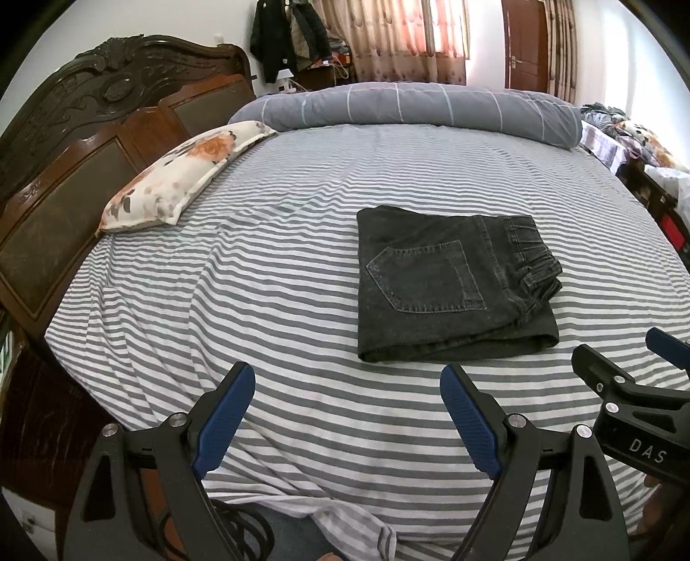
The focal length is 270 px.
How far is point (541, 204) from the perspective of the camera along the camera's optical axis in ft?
1.30

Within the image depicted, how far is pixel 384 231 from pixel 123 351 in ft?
1.35

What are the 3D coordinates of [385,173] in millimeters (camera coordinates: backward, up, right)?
(-501, 241, 83)

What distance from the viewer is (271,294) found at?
0.31 meters

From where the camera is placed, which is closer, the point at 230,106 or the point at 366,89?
the point at 366,89

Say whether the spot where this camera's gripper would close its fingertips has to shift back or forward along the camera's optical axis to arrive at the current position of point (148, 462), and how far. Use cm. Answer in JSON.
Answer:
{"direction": "back", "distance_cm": 7.6}

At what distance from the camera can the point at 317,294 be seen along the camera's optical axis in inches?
11.92

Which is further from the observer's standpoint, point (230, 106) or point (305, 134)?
point (230, 106)

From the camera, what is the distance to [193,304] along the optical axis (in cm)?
30.8

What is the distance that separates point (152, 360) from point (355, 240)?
31.2 cm

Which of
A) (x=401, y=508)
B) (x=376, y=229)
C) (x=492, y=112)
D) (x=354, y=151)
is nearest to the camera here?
(x=401, y=508)

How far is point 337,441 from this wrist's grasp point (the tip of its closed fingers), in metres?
0.11

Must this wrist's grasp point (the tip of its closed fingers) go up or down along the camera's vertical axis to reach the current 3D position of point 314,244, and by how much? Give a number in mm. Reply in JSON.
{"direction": "up", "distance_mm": 100}

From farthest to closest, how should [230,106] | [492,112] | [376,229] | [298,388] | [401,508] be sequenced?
[230,106] → [492,112] → [376,229] → [298,388] → [401,508]

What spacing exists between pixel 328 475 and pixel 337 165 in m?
0.58

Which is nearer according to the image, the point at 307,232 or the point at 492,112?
the point at 307,232

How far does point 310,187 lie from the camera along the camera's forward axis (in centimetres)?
48.7

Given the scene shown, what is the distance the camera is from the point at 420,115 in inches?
31.72

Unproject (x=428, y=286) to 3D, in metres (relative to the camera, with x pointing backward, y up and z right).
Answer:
(-0.290, 0.007, 0.094)

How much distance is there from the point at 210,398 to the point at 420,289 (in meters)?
0.25

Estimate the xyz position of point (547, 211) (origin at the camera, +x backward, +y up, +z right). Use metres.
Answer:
(-0.382, 0.154, 0.385)

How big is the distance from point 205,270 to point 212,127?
122.0cm

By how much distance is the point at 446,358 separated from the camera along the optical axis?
235mm

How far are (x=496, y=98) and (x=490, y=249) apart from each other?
2.939ft

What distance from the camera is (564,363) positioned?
20.3cm

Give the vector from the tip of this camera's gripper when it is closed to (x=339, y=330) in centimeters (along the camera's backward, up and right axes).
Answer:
(-13.9, -0.4, -0.5)

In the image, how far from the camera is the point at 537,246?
0.944ft
